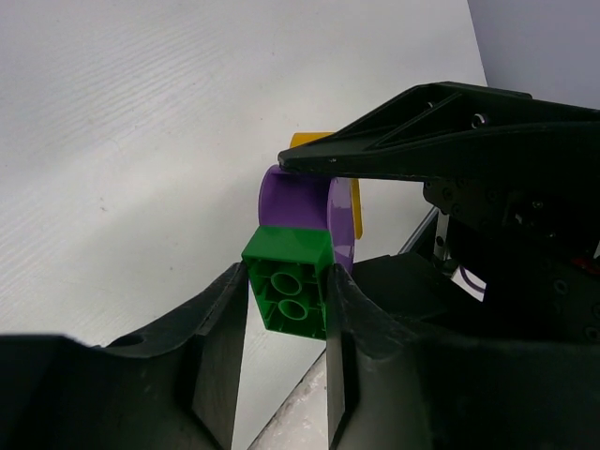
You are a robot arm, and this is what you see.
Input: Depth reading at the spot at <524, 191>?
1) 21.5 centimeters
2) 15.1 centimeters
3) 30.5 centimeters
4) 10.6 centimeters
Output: 2) 15.1 centimeters
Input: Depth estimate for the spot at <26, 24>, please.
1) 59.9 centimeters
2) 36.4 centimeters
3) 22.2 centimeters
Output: 3) 22.2 centimeters
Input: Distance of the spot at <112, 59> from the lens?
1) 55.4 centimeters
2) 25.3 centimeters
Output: 2) 25.3 centimeters
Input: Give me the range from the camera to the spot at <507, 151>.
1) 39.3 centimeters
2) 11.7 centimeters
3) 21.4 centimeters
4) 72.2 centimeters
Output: 2) 11.7 centimeters
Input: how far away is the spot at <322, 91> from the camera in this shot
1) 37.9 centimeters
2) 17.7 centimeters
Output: 1) 37.9 centimeters
